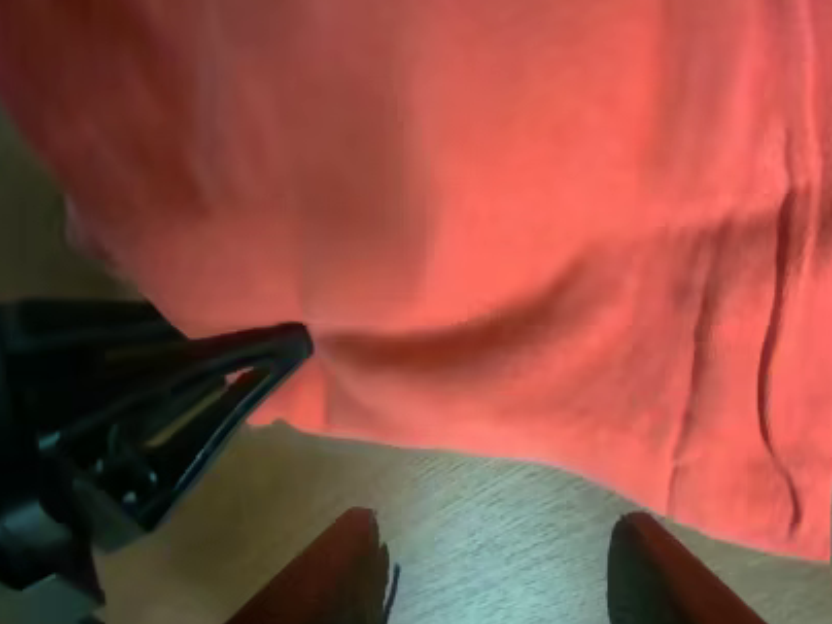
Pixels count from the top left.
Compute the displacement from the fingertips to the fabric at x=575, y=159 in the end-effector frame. right by 22 mm, up by 29 mm and forward by 113 mm
